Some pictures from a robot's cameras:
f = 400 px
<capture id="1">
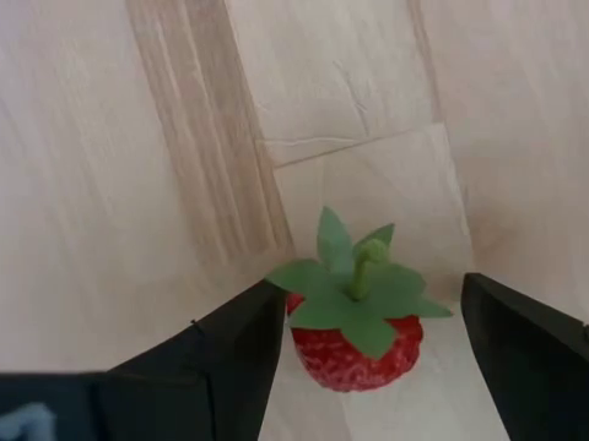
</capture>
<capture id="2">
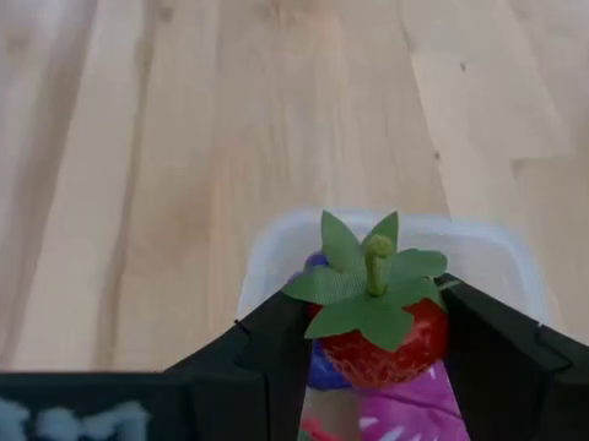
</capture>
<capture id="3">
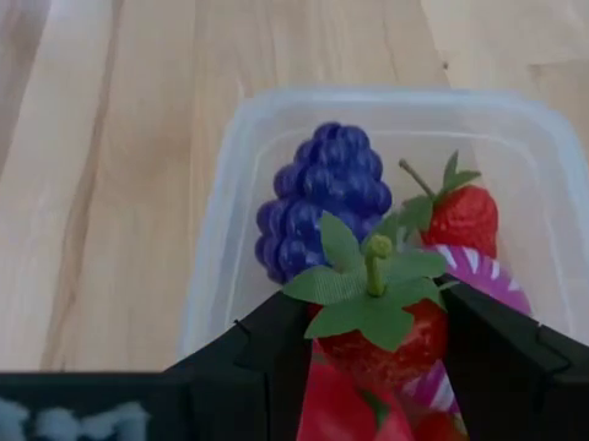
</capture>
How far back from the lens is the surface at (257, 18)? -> 247 mm
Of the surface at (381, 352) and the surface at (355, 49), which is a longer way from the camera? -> the surface at (355, 49)
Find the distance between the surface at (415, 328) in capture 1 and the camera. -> 90 mm
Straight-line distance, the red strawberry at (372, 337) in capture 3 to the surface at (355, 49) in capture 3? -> 194 mm
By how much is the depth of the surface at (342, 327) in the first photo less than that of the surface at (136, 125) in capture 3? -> 133 mm
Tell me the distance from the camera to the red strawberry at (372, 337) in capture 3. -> 78 mm
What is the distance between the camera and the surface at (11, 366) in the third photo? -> 166 mm
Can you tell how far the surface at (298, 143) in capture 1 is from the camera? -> 103 mm
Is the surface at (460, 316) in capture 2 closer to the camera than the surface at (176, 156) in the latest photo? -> yes
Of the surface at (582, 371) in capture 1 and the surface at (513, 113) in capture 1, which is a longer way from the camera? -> the surface at (513, 113) in capture 1
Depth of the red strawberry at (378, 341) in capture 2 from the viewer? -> 79 mm
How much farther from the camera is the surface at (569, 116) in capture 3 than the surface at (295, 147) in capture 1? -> 89 mm
